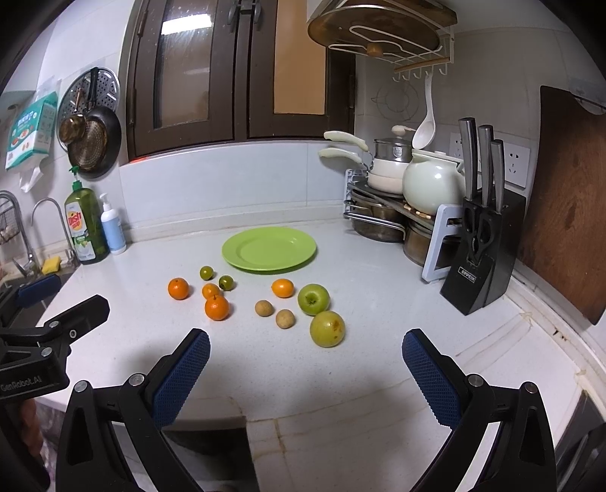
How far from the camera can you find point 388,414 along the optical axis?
214 mm

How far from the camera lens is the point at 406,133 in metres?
0.52

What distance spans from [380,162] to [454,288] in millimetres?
370

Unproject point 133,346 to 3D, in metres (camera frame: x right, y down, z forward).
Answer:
(-0.273, 0.137, 0.274)

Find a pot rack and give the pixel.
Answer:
(394, 211)

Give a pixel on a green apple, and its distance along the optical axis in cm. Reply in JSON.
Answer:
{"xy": [313, 298], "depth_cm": 35.1}

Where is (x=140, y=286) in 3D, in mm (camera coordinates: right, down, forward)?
(-359, 58, 408)

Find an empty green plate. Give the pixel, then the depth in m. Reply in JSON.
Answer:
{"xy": [269, 249], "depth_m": 0.556}

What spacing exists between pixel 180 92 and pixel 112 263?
0.55 metres

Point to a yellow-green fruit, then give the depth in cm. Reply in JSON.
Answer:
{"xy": [327, 328], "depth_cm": 29.1}

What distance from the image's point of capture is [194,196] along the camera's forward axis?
61.8cm

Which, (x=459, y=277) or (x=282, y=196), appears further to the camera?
(x=282, y=196)

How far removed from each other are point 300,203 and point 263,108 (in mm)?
334

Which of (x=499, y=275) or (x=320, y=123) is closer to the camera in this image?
(x=499, y=275)

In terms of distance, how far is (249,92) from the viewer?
0.56m

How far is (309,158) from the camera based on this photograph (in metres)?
0.66

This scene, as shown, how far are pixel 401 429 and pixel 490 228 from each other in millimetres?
304

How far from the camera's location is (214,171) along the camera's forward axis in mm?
602

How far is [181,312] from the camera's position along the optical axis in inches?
14.00

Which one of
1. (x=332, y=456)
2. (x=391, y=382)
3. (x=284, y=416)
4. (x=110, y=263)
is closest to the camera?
(x=332, y=456)

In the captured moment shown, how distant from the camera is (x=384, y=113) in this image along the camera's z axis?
59.0 cm
